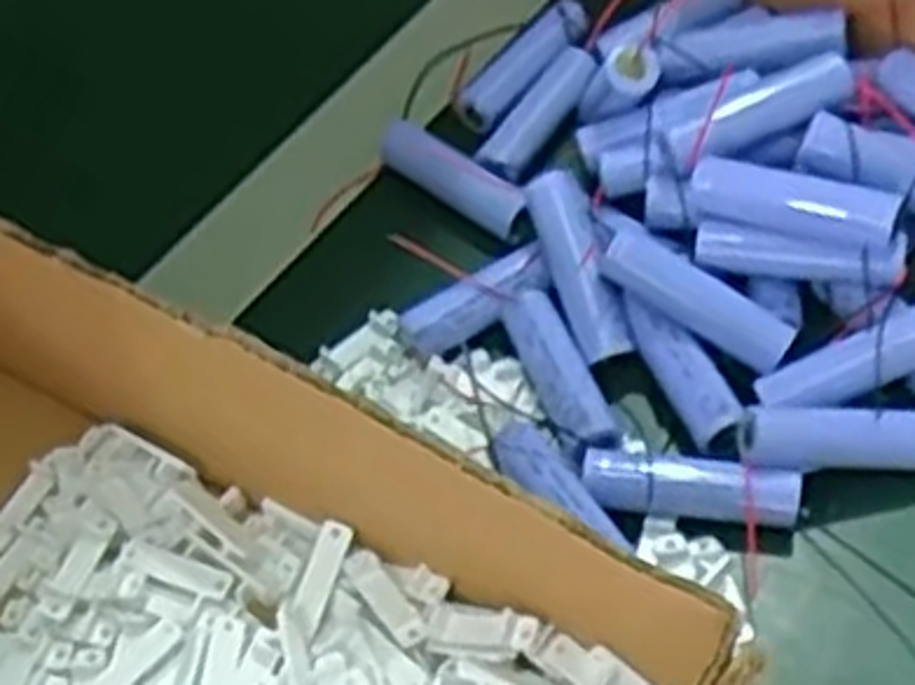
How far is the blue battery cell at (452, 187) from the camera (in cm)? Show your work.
Opposite edges: (384, 135), (516, 220)
Actual size ≈ 5.7 cm
Size in the image = √((516 - 384)² + (220 - 135)²) = 157 px
Focal length ≈ 1500 px
Depth = focal length × actual size / size in the image = 1500 × 5.7 / 157 = 54.5 cm
